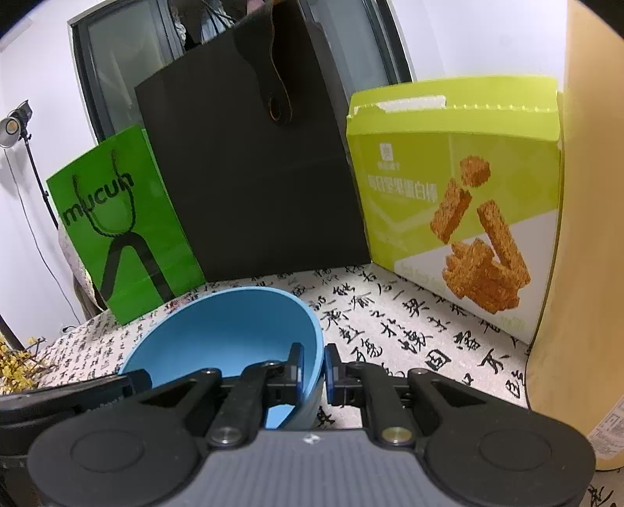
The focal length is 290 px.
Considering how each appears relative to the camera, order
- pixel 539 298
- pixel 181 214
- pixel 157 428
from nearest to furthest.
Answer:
pixel 157 428
pixel 539 298
pixel 181 214

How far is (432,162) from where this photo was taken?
19.8cm

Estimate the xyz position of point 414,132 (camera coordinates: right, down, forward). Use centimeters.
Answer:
(8.0, -11.7, 19.7)

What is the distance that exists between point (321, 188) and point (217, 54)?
0.211m

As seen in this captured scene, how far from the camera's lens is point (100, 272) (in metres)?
0.366

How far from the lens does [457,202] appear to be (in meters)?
0.196

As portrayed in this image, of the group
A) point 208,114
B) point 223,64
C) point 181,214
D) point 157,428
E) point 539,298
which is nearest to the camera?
point 157,428

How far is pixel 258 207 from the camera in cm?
34.9

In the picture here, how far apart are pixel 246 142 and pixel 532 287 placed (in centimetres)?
31.7

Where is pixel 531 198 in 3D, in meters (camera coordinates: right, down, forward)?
(0.135, -0.052, 0.138)

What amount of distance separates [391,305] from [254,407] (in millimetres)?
231

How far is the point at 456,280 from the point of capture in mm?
234

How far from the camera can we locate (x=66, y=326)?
4.145ft

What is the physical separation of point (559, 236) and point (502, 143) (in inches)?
2.67

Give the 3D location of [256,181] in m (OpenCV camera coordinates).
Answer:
(-0.068, -0.119, 0.328)

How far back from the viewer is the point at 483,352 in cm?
19.9

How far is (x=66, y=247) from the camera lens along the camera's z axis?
748mm

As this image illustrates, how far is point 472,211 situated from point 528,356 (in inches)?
4.81

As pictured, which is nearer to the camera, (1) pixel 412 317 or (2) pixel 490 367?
(2) pixel 490 367

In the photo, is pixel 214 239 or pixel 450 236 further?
pixel 214 239

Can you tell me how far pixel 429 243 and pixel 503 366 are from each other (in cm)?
12.5

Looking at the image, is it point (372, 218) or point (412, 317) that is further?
point (372, 218)

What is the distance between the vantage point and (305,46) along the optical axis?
22.4 cm
